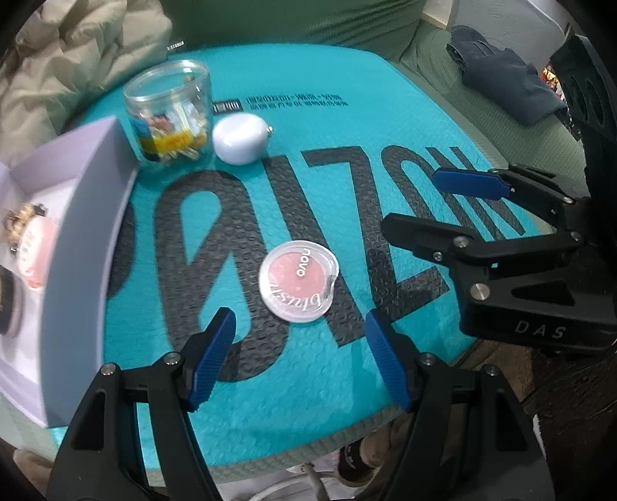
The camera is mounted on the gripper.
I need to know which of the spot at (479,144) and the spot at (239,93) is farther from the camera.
The spot at (479,144).
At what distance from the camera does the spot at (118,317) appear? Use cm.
12 cm, roughly.
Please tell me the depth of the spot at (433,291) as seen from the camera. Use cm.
17 cm, roughly.
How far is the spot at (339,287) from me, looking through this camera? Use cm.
16 cm, roughly.
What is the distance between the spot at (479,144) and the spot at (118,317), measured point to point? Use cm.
I'd say 61 cm.
